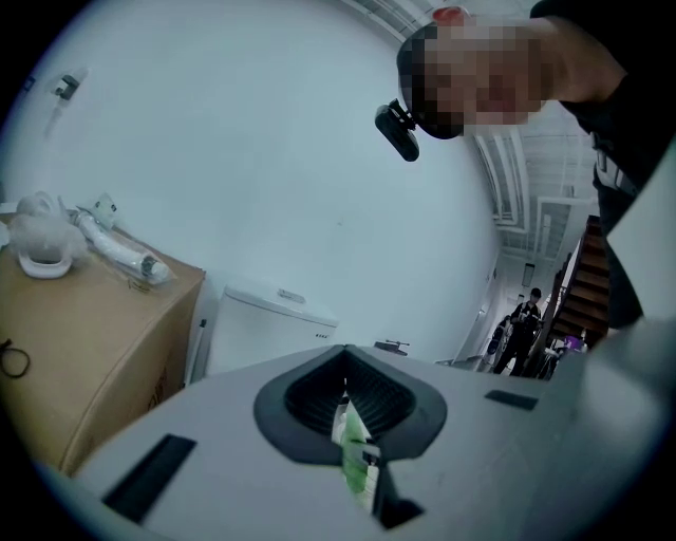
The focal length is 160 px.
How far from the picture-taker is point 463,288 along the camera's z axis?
59.52 inches

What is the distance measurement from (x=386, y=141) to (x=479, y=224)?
161.0cm

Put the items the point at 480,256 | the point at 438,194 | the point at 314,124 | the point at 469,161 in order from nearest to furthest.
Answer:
1. the point at 314,124
2. the point at 438,194
3. the point at 469,161
4. the point at 480,256

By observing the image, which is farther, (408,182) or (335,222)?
(408,182)

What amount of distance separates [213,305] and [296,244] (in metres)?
0.395

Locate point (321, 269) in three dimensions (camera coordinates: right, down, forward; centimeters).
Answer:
(-7.8, 0.4, 67.3)

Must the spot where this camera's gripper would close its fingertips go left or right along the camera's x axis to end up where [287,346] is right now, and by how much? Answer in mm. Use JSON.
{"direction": "left", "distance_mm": 165}

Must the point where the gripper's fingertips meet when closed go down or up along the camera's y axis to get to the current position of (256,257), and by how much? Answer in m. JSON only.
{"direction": "up", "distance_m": 0.096}

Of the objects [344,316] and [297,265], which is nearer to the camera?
[297,265]

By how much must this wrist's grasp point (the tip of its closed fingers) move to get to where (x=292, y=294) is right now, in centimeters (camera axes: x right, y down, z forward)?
(-16.0, 2.8, 38.1)

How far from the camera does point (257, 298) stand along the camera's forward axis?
372 mm

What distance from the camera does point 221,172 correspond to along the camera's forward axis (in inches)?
16.70

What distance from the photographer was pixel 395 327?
3.283ft

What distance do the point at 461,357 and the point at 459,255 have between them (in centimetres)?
231.1

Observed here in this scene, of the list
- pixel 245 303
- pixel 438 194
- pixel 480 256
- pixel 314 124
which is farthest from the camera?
pixel 480 256

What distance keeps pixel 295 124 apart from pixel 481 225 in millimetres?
2158

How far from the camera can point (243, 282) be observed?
40.3cm

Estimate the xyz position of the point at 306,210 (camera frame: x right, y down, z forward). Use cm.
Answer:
(-12.9, -22.8, 59.5)

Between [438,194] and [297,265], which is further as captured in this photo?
[438,194]

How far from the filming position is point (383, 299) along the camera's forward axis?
0.890 metres

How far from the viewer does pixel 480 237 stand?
1.551 metres

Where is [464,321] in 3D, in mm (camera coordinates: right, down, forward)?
(1708, 727, 1801)

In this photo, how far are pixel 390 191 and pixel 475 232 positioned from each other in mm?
1453

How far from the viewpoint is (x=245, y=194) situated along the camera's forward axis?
481 millimetres

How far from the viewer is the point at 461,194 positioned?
114.7cm

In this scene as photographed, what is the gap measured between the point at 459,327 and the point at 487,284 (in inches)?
44.27

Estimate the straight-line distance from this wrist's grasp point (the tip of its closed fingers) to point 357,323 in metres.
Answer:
0.770
